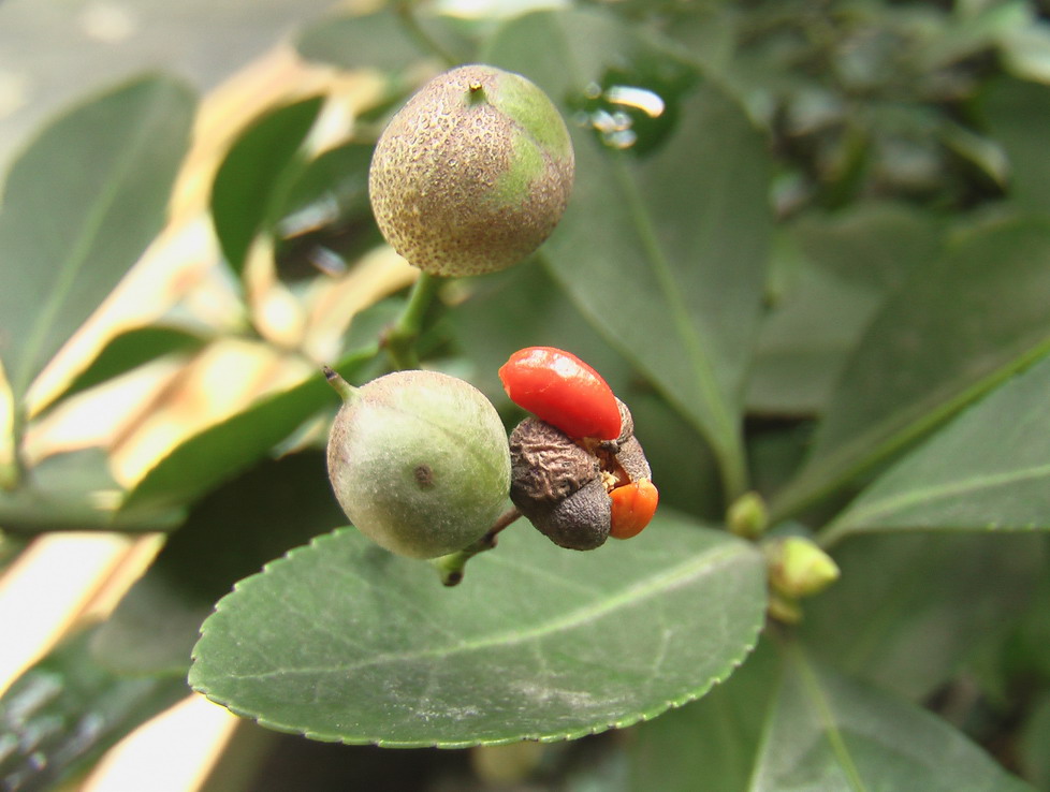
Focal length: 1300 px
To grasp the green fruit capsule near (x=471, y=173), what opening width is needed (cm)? 1.0
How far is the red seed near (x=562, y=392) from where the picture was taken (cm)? 5.7
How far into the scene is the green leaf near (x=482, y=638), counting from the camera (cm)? 6.8
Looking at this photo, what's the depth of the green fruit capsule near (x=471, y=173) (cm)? 6.3
